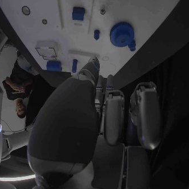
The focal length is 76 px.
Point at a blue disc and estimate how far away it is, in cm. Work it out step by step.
Position in the image: (121, 35)
Edge pixels: (122, 22), (122, 47)
Size in the image = 47 − 22 = 25 px
Actual size ≈ 4.8 cm
Depth = focal length × actual size ÷ size in the image = 76 × 4.8 ÷ 25 = 14.6 cm
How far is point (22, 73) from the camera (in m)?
0.929
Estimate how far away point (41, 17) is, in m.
0.127
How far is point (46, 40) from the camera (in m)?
0.202
